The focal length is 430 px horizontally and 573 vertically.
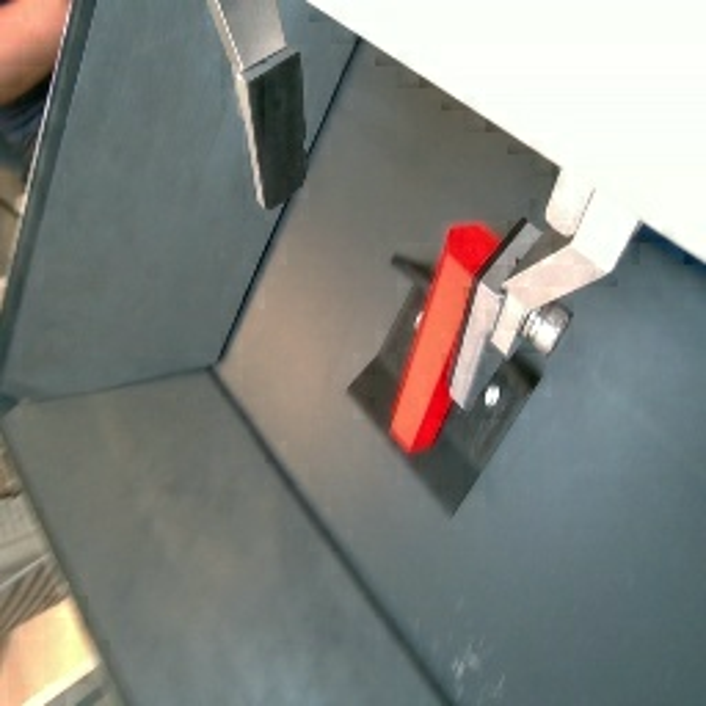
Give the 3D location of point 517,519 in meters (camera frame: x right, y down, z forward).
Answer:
(0.142, 0.103, 0.354)

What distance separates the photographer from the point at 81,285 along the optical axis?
44.9 cm

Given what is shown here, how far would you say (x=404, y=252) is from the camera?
39.0cm

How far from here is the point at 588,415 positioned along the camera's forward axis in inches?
12.79

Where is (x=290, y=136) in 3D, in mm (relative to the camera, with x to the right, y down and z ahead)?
(-18, -55, 145)

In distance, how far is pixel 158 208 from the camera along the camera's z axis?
428 millimetres

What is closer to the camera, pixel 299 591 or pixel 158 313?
pixel 299 591

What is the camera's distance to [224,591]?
0.414m

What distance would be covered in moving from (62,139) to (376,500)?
390 millimetres

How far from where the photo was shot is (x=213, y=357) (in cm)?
50.1

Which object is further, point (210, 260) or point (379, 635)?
point (210, 260)

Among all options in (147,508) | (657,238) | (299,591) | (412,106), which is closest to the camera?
(657,238)

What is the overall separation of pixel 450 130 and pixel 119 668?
463 mm

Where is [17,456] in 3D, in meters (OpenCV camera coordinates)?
(-0.353, 0.084, 0.459)

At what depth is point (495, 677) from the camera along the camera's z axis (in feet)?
1.208

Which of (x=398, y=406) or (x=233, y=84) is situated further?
(x=233, y=84)

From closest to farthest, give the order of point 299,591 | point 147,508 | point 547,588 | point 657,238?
point 657,238, point 547,588, point 299,591, point 147,508

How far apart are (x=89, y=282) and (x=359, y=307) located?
28.6cm

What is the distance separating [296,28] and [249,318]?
0.222 m

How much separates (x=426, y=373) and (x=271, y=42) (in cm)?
20.9

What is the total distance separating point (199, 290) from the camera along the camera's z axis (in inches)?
18.39

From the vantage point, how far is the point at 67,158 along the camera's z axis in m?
0.402

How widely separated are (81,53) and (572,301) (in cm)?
44.4
